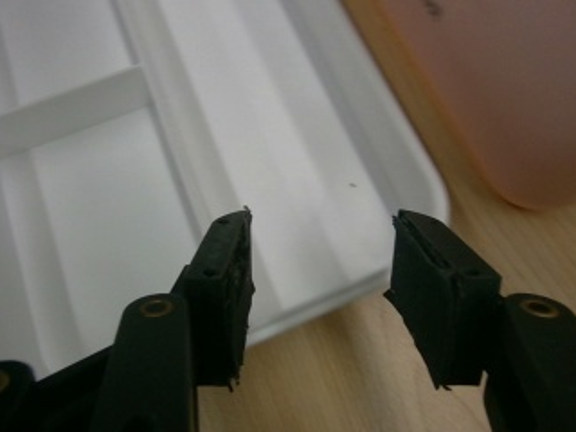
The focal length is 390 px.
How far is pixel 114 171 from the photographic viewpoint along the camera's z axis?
0.164 metres

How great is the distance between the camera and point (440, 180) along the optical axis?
0.157m

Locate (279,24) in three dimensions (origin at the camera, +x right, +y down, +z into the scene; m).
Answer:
(-0.004, -0.089, 0.181)

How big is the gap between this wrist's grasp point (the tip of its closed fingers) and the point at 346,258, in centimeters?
4.2

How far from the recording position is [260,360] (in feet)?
0.464

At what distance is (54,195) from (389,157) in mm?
140

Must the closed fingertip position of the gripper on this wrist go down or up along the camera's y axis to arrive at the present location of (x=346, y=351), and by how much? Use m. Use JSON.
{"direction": "down", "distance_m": 0.041}

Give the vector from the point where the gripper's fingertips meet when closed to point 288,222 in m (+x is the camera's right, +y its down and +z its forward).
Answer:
(-0.009, -0.006, 0.043)

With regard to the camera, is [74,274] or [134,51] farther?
[134,51]

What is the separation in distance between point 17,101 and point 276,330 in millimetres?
153

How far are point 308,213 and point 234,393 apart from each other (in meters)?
0.072

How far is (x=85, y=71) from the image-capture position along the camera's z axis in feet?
0.583

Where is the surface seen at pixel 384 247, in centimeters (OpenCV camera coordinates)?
(3.7, 1.2, 15.2)

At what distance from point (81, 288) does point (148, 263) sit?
1.07 inches

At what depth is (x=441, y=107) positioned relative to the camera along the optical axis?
16.5 centimetres

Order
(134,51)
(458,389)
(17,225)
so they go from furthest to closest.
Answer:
(134,51) → (17,225) → (458,389)

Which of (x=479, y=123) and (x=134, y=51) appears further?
(x=134, y=51)

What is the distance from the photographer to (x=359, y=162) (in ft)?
0.530

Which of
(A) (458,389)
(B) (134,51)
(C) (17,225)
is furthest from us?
(B) (134,51)

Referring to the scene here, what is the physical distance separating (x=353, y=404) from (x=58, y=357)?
4.32 inches

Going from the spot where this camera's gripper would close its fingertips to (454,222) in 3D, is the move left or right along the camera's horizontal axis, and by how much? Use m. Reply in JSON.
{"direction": "right", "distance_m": 0.057}

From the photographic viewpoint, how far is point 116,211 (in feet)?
0.522

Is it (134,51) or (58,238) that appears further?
(134,51)

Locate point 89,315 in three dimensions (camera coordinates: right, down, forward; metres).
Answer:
(-0.076, 0.038, 0.148)

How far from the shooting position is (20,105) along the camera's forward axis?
0.570 ft

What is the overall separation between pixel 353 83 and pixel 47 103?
0.419ft

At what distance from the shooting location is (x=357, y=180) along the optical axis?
0.523 feet
